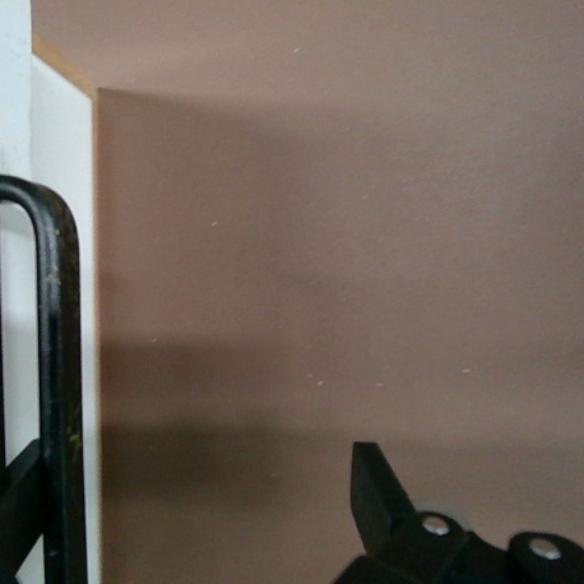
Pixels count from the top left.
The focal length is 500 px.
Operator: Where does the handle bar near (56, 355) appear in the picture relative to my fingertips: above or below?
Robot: Above.
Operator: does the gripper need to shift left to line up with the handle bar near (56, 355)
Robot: Yes.
